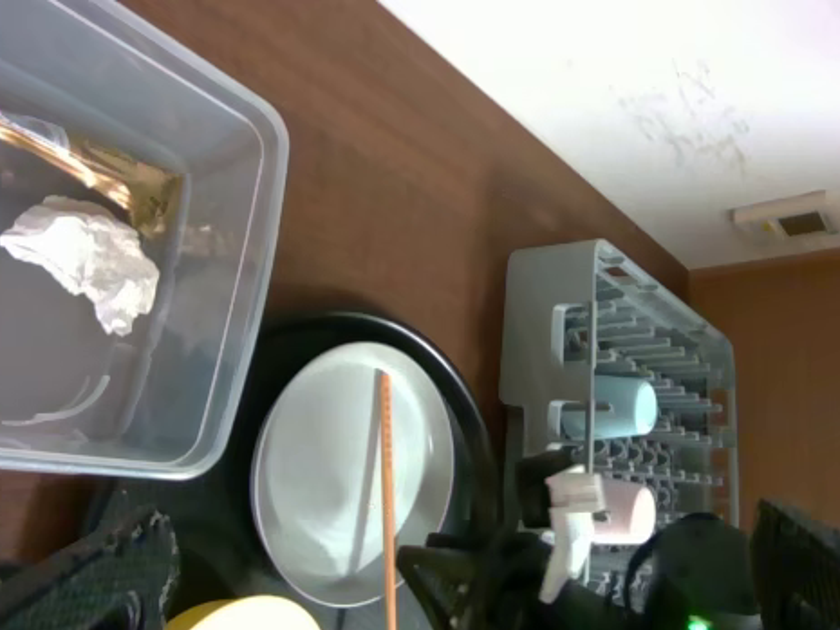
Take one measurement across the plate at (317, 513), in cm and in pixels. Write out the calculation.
True span ~ 18.2 cm
Edges: (273, 560), (430, 379)
Span in the image = sqrt((430 - 273)**2 + (560 - 379)**2) = 240 px
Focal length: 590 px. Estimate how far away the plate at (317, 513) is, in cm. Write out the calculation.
Distance = focal length * true span / span in the image = 590 * 18.2 / 240 = 44.7 cm
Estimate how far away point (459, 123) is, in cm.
60.0
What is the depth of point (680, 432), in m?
0.827
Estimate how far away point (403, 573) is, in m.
0.383
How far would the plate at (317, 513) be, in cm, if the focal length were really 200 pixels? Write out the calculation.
Distance = focal length * true span / span in the image = 200 * 18.2 / 240 = 15.2 cm
